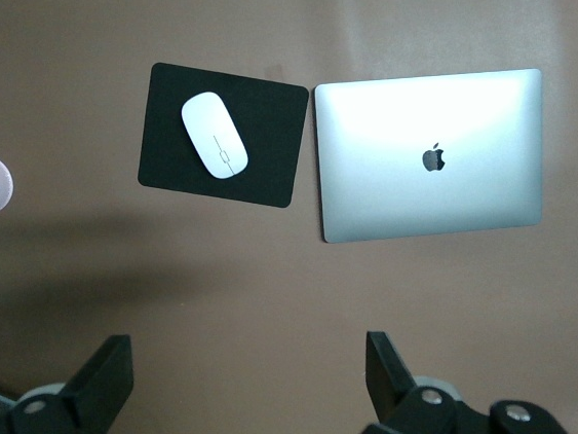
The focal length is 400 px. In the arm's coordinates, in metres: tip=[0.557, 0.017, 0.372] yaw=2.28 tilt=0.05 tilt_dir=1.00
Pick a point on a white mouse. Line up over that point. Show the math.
White mouse: pixel (215, 136)
Going straight down, the gripper lands at: (264, 199)
Error right in the picture ≈ -0.060 m
Error up in the picture ≈ 0.084 m
Picture right, in the arm's axes = (cos(yaw), sin(yaw)) = (cos(2.28), sin(2.28)) = (-0.651, 0.759)
Picture up, in the arm's axes = (-sin(yaw), cos(yaw)) = (-0.759, -0.651)
Move = error right × picture right + error up × picture up = -0.060 × (-0.651, 0.759) + 0.084 × (-0.759, -0.651) = (-0.025, -0.100) m
Goal = tip + move = (0.557, 0.017) + (-0.025, -0.100) = (0.532, -0.083) m
Length of the move = √((-0.025)² + (-0.100)²) = 0.103 m
Lined up to begin with (within 0.02 m)? 0.103 ≥ 0.02, so no
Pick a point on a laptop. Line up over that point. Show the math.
Laptop: pixel (433, 153)
Going straight down, the gripper lands at: (264, 199)
Error right in the picture ≈ 0.226 m
Error up in the picture ≈ 0.056 m
Picture right, in the arm's axes = (cos(yaw), sin(yaw)) = (cos(2.28), sin(2.28)) = (-0.651, 0.759)
Picture up, in the arm's axes = (-sin(yaw), cos(yaw)) = (-0.759, -0.651)
Move = error right × picture right + error up × picture up = 0.226 × (-0.651, 0.759) + 0.056 × (-0.759, -0.651) = (-0.190, 0.135) m
Goal = tip + move = (0.557, 0.017) + (-0.190, 0.135) = (0.367, 0.152) m
Length of the move = √((-0.190)² + 0.135²) = 0.233 m
Lined up to begin with (within 0.02 m)? 0.233 ≥ 0.02, so no
